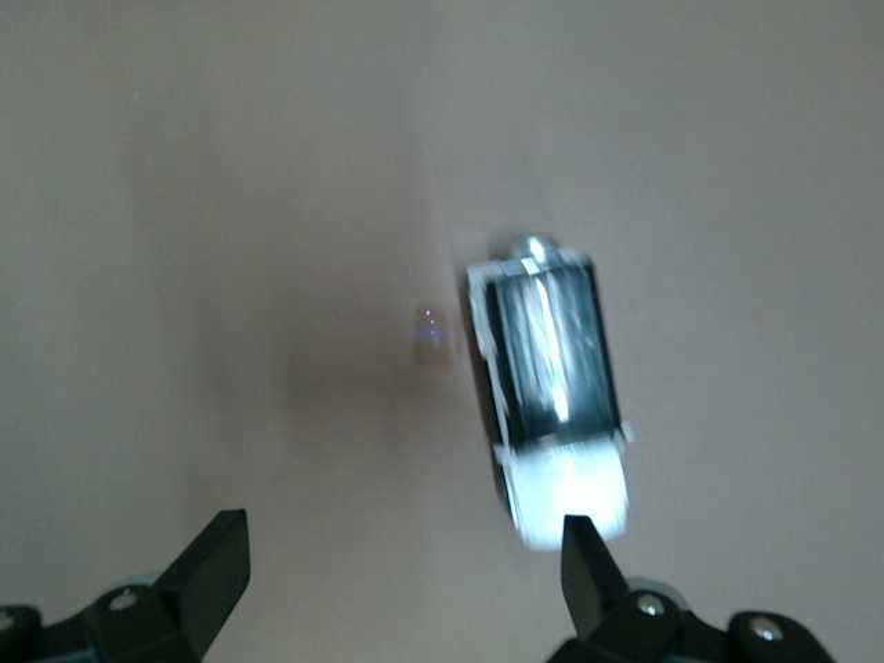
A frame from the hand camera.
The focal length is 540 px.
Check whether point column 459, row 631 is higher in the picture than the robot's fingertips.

No.

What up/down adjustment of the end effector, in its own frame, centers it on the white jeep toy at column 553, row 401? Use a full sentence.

The up/down offset of the white jeep toy at column 553, row 401 from the tool axis, in the gripper frame, is 2.6 centimetres up.

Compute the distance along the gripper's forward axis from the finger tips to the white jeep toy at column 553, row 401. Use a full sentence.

Only counting the approach direction, the white jeep toy at column 553, row 401 is forward of the fingertip plane by 5.6 centimetres.

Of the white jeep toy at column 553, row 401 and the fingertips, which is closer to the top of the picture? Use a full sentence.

The white jeep toy at column 553, row 401 is nearer the top of the picture than the fingertips.

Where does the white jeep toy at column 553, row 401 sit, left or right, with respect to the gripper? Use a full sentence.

The lateral correction needed for the white jeep toy at column 553, row 401 is to the right.

